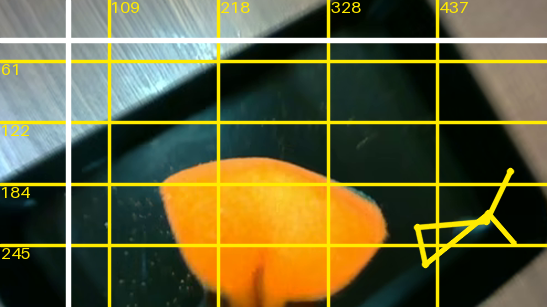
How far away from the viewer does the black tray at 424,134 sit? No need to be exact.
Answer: Approx. 10 in
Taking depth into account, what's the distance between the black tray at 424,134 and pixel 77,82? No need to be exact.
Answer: Approx. 9 in
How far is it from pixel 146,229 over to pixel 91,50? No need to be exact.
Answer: Approx. 4 in
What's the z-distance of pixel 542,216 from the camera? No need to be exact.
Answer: Approx. 9 in
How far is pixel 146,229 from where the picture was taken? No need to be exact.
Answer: Approx. 8 in
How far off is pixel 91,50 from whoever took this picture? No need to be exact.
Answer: Approx. 8 in
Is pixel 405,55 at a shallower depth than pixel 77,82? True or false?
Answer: False
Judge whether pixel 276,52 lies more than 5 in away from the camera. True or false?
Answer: True
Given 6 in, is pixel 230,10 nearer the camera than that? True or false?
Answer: False
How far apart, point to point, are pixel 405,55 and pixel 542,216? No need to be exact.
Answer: Approx. 5 in
